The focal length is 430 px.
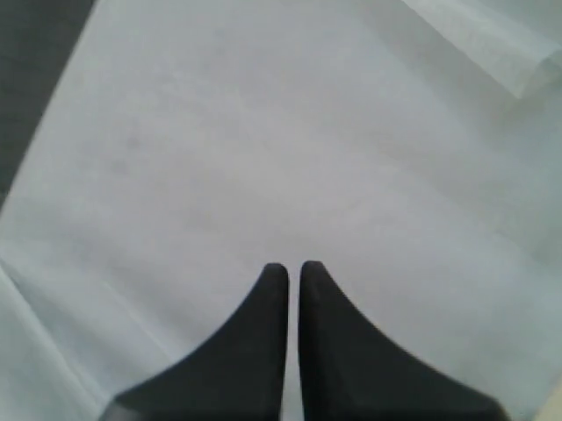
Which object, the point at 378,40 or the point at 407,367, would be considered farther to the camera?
the point at 378,40

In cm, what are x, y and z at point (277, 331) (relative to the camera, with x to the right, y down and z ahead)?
(-0.1, 2.6, 8.1)

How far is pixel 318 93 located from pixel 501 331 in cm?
45.5

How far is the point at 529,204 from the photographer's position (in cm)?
64.0

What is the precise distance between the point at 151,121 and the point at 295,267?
331 mm

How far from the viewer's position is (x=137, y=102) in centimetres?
70.6

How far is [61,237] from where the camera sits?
725 mm

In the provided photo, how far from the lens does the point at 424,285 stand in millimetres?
675

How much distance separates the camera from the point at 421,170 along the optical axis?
674mm

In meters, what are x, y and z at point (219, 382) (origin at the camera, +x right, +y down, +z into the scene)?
(-0.009, 0.027, 0.061)

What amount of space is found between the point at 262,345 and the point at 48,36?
126.4cm

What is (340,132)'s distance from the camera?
69.1 centimetres

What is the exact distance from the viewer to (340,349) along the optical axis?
7.2 centimetres

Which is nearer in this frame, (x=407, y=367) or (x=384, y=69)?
(x=407, y=367)

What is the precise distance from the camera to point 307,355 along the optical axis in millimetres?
98

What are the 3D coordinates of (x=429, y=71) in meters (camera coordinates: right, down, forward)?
(0.229, -0.186, 0.668)

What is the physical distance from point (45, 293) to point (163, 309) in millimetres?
199

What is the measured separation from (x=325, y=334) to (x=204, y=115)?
0.639 meters

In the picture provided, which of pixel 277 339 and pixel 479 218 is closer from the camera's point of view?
pixel 277 339

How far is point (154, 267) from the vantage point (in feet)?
2.272

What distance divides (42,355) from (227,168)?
42.1cm
